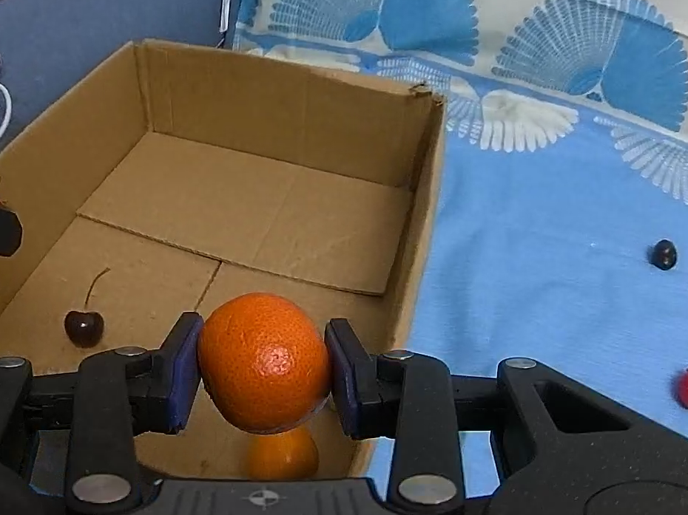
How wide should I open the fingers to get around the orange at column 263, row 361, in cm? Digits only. 2.9
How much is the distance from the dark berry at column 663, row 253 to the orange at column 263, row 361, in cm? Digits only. 47.3
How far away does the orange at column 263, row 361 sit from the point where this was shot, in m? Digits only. 0.115
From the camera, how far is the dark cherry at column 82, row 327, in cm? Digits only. 34.2
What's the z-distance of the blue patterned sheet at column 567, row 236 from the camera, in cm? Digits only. 45.8
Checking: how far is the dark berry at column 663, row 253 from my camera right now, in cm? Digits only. 41.3
